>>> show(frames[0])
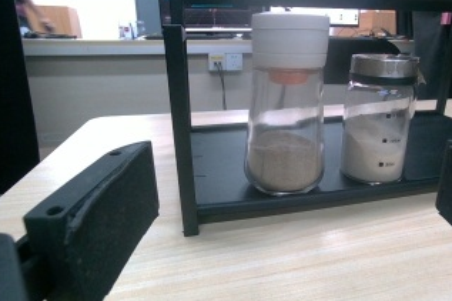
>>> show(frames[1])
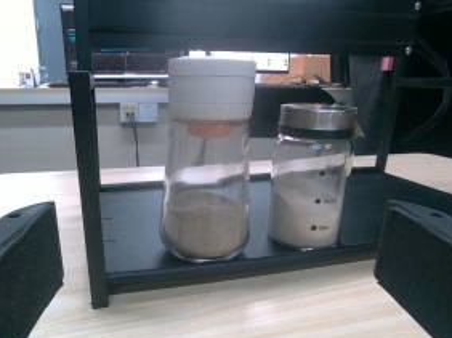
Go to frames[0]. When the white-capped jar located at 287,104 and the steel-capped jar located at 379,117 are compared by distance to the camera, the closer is the white-capped jar.
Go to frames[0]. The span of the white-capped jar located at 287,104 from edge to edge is 62 mm.
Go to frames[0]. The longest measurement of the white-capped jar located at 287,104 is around 154 mm.
